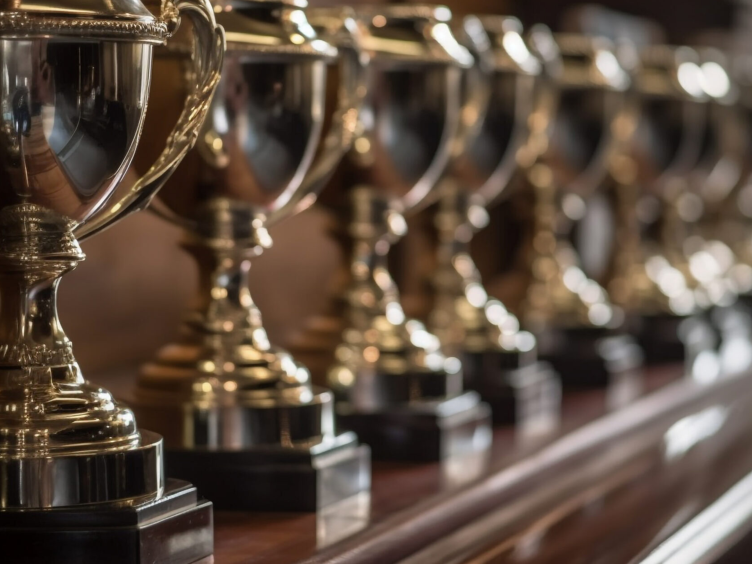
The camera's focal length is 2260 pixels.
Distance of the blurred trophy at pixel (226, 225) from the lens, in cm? About 129.5 centimeters.
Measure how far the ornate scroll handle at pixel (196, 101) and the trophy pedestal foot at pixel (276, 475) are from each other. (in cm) About 23.1 centimeters.
